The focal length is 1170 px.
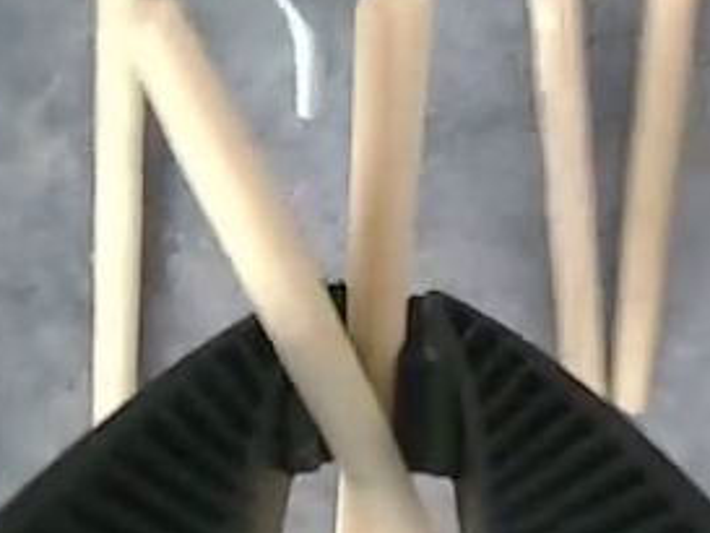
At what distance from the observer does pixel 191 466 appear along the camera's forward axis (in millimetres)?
105

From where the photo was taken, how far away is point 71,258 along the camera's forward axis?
0.543 ft

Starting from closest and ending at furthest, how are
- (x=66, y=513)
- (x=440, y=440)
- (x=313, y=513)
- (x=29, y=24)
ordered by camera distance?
(x=66, y=513)
(x=440, y=440)
(x=29, y=24)
(x=313, y=513)

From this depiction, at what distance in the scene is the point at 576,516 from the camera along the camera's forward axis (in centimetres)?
9.8

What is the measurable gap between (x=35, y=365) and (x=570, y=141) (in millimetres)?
82

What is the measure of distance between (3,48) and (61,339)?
43mm

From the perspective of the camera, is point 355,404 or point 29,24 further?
point 29,24

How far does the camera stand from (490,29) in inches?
5.72

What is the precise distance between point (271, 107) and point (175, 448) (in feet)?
0.192

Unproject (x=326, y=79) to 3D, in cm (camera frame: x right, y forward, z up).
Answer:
(-0.4, 15.0, 2.4)

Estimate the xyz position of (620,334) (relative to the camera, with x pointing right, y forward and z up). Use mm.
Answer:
(37, 163, -10)

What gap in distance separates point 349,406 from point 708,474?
7.9 cm

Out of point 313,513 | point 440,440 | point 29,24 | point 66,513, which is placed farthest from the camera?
point 313,513

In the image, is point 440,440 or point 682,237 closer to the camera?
point 440,440

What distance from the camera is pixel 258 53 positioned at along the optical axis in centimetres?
14.9

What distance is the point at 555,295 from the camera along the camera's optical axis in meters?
0.163

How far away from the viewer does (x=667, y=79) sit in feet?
0.474

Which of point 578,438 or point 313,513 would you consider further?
point 313,513

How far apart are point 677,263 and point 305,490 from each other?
0.214 feet

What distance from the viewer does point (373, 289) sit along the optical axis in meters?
0.126

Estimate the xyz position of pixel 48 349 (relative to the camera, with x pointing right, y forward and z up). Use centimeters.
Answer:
(-4.3, 17.3, -1.1)

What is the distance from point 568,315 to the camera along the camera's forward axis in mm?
164
